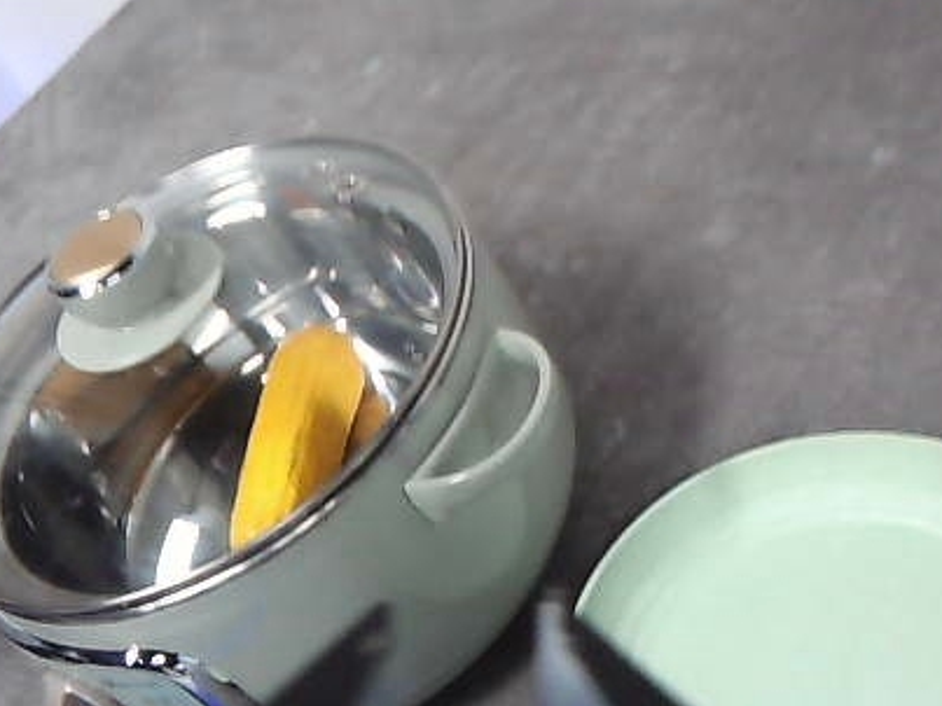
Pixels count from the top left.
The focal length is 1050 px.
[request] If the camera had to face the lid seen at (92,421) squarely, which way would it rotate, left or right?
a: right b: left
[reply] b
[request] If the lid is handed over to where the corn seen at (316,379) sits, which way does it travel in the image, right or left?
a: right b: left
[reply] a
